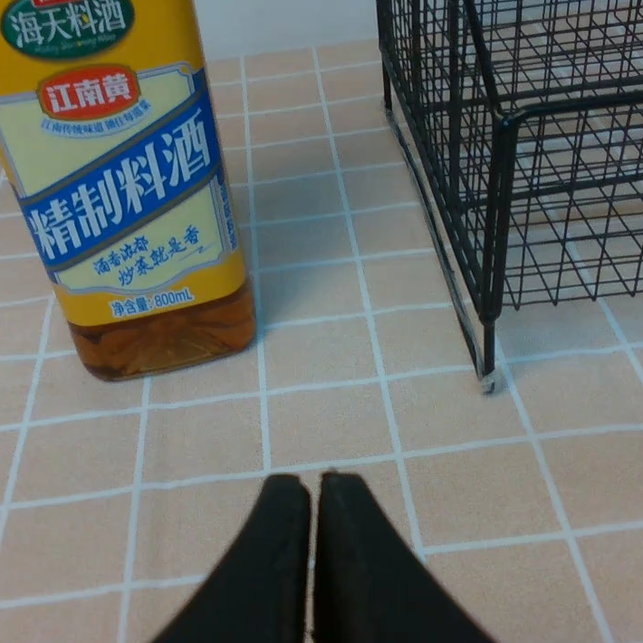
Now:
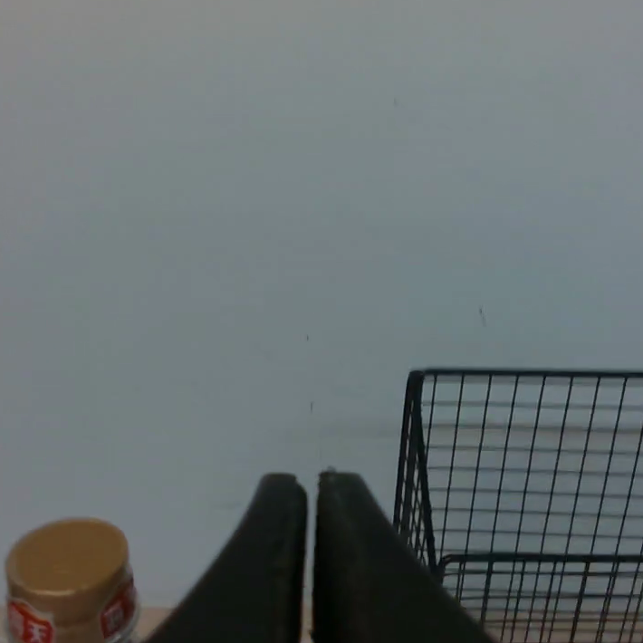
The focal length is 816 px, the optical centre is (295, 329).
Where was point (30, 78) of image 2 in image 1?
out of view
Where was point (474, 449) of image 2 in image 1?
out of view
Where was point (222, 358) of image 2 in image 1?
out of view
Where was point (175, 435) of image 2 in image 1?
out of view
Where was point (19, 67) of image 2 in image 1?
out of view
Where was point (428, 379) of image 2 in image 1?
out of view
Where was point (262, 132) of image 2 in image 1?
out of view
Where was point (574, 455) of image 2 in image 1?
out of view
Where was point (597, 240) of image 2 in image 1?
out of view
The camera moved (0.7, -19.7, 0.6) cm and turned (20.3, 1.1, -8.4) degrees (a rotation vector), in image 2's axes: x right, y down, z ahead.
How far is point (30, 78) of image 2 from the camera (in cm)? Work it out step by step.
In image 1: out of view, so can't triangulate
Depth by eye: about 44.1 cm
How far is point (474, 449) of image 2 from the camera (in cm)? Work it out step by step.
In image 1: out of view, so can't triangulate
Depth by eye: about 51.1 cm
